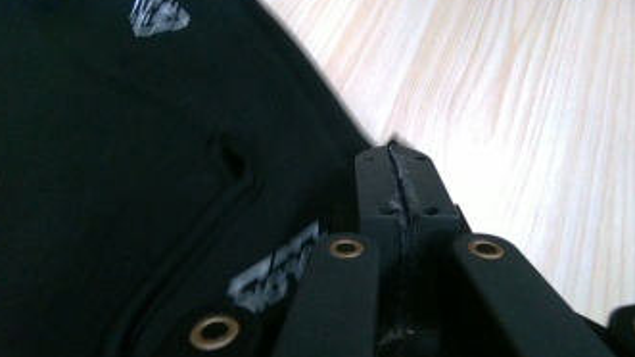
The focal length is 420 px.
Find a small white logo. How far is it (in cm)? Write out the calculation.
Location: (160, 16)
Edge pixels: (129, 16), (179, 5)
Span in the image = √((179 − 129)² + (16 − 5)²) = 51 px
True span ≈ 1.7 cm
Depth = focal length × true span ÷ span in the image = 420 × 1.7 ÷ 51 = 14.0 cm
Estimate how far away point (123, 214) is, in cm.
9.6
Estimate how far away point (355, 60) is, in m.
0.160
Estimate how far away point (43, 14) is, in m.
0.122
